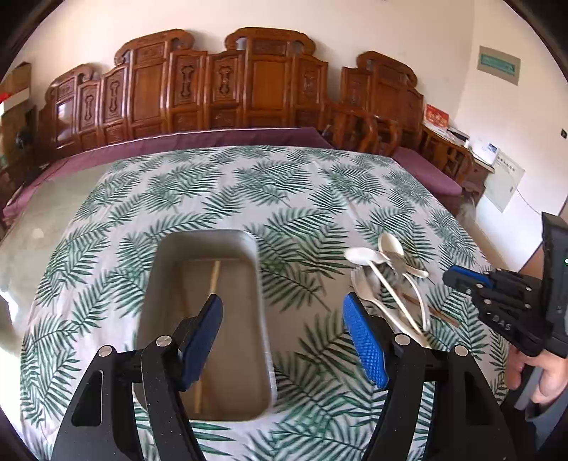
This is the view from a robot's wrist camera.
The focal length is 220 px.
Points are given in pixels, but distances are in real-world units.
direct distance the point at (239, 360)–the point at (236, 317): 51 mm.
the point at (370, 174) camera depth: 562 mm.
depth at the point at (236, 317): 235 mm.
